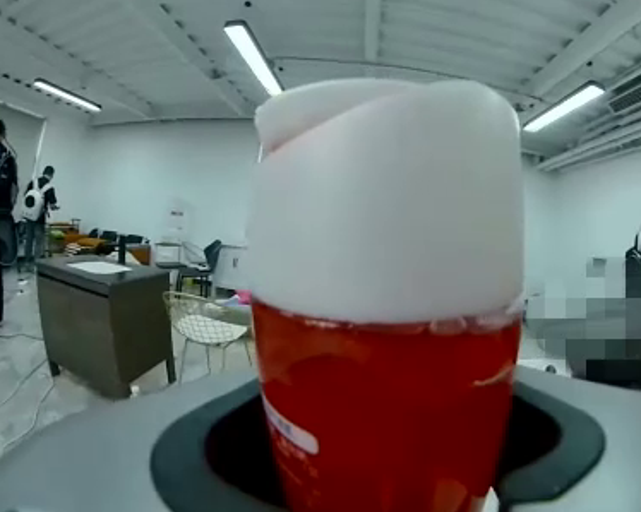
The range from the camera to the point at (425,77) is 225 centimetres.
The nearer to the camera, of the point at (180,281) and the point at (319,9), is the point at (319,9).
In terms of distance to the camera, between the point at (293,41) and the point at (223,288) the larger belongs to the point at (223,288).
